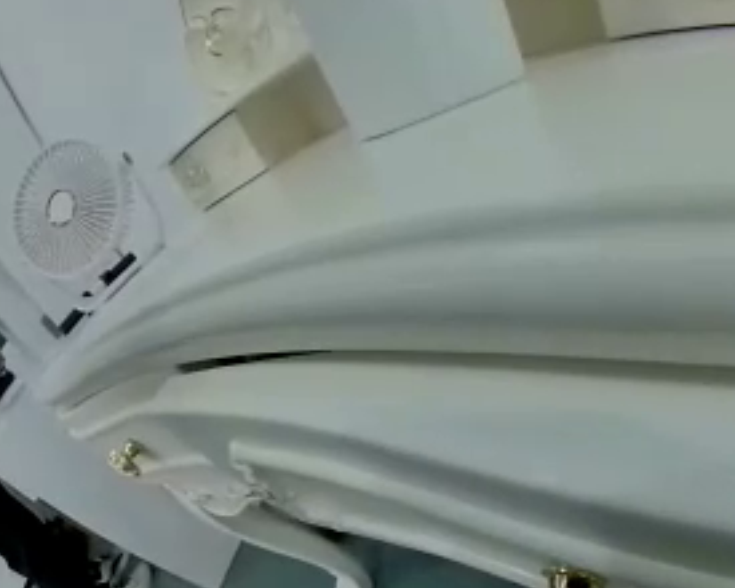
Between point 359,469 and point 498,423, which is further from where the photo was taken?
point 359,469

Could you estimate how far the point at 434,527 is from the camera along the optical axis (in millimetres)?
103

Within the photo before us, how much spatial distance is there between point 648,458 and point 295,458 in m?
0.109

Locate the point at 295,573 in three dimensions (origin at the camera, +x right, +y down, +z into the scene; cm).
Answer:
(-24.7, 69.4, 96.2)

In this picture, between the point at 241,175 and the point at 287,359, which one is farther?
the point at 241,175

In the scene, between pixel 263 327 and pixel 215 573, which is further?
pixel 215 573

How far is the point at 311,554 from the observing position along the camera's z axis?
711mm

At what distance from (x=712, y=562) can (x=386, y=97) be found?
0.203m

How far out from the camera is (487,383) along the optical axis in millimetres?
82

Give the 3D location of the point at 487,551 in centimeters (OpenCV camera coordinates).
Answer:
(2.7, 6.7, 9.0)

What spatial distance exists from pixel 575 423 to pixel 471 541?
0.176 feet

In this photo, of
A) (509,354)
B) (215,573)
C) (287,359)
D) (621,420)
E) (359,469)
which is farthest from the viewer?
(215,573)

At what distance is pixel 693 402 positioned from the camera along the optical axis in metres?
0.050

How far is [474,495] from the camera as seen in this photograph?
3.31 inches

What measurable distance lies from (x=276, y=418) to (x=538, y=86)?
0.159m

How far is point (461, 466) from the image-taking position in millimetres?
83

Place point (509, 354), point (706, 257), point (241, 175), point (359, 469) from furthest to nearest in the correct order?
point (241, 175) > point (359, 469) > point (509, 354) > point (706, 257)

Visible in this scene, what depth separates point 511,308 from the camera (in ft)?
0.193

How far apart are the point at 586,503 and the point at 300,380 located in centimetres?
9.0

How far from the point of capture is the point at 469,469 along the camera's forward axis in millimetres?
81

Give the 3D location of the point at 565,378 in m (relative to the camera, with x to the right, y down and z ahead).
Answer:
(0.037, 0.015, 0.070)

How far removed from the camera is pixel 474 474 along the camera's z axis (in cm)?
8.1
